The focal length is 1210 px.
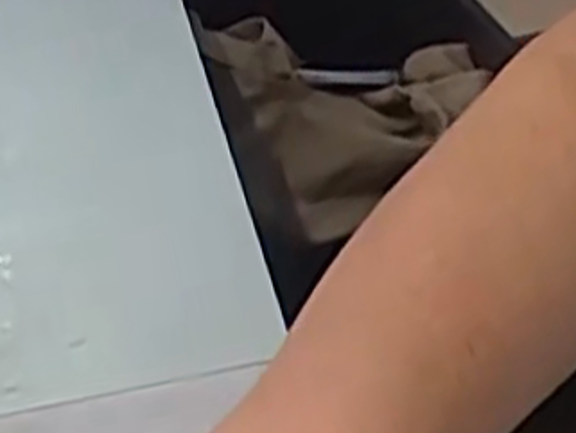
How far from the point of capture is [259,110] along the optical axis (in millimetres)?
811

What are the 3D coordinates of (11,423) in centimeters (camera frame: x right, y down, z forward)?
(-9.4, 7.0, 41.2)

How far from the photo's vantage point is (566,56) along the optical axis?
1.208 feet

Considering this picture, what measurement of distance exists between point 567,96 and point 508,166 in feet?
0.100

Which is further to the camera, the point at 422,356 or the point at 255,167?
the point at 255,167

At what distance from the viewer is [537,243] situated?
326mm

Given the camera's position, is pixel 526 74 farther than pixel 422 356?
Yes

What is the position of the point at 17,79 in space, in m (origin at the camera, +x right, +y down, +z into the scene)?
(-0.172, -0.086, 0.754)

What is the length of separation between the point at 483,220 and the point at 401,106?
0.510 metres

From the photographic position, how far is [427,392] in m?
0.292

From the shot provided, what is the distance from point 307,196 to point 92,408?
0.392 metres

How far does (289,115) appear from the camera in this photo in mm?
818

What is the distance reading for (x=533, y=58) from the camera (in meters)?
0.381

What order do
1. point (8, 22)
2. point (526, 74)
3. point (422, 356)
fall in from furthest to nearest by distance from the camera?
point (8, 22) > point (526, 74) > point (422, 356)

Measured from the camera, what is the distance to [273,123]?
0.810 metres

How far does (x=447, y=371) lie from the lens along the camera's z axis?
11.73 inches

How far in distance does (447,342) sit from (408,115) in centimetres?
54.0

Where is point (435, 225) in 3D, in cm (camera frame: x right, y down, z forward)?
(3.9, 0.2, 33.1)

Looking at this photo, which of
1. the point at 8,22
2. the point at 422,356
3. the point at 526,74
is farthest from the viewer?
the point at 8,22

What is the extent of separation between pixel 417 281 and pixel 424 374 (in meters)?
0.030

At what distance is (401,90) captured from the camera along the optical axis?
83.9 cm

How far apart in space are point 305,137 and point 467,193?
0.476 m
